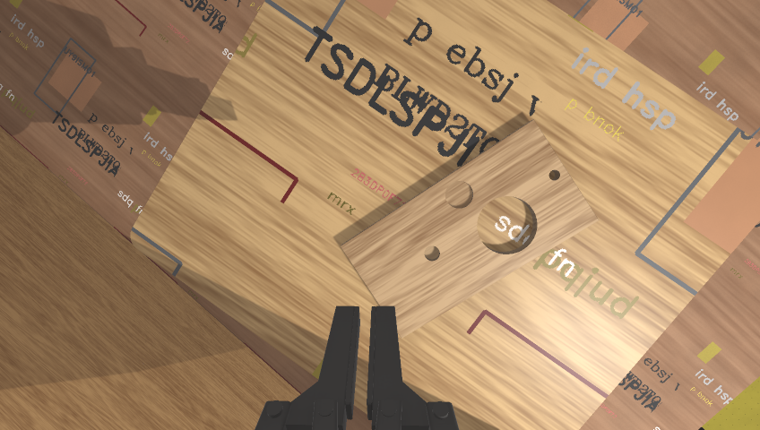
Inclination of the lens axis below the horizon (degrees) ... 82
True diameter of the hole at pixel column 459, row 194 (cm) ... 2
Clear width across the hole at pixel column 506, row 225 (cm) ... 4
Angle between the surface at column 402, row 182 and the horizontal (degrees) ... 0
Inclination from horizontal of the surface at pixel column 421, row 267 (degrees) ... 0
